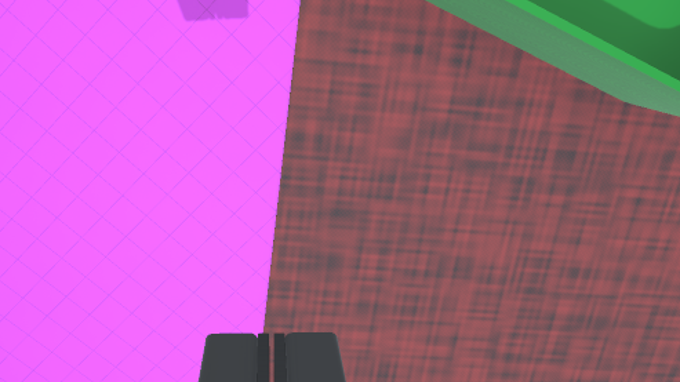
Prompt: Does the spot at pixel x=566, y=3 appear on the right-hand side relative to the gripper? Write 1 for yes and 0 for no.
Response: 1

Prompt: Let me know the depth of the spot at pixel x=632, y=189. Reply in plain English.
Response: The depth is 319 mm.

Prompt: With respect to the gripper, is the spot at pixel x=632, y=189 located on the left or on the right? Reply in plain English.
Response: Right, as far as I can tell.

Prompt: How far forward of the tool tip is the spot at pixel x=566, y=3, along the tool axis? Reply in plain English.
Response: About 187 mm, forward only.

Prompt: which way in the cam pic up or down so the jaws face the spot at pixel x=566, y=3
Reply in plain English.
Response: Up, in the image.

